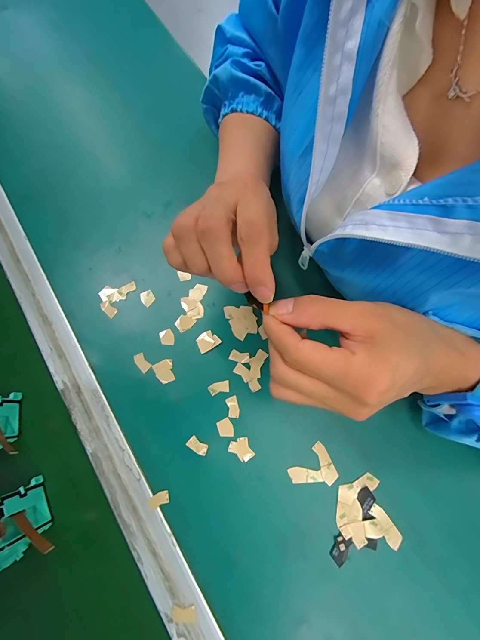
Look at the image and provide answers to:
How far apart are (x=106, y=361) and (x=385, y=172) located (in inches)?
11.42

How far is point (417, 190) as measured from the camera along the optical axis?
16.1 centimetres

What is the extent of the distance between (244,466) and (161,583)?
0.118 meters

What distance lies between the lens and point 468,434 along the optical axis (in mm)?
240

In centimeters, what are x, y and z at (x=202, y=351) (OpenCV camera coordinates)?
(-3.8, 3.2, 31.7)

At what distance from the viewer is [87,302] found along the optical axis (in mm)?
333

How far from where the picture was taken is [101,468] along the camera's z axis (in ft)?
0.964

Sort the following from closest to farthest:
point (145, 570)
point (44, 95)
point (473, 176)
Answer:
point (473, 176) < point (145, 570) < point (44, 95)

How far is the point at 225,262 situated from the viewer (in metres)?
0.176

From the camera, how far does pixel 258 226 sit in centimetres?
17.9

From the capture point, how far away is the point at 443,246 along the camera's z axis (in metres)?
0.153

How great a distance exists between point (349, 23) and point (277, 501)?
1.115 ft

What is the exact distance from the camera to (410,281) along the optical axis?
0.607 ft

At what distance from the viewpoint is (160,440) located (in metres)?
0.298

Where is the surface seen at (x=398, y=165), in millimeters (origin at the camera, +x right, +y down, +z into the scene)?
(91, -88, 177)

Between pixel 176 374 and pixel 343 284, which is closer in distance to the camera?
pixel 343 284

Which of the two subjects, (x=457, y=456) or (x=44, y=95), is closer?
(x=457, y=456)

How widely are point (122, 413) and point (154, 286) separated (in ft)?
0.446

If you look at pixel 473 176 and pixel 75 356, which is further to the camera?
pixel 75 356

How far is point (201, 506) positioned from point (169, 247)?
23.2 cm

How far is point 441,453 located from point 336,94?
304mm

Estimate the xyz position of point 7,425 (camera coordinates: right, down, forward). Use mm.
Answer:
(-227, 103, 300)

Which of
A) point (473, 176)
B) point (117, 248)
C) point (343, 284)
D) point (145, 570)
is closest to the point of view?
point (473, 176)
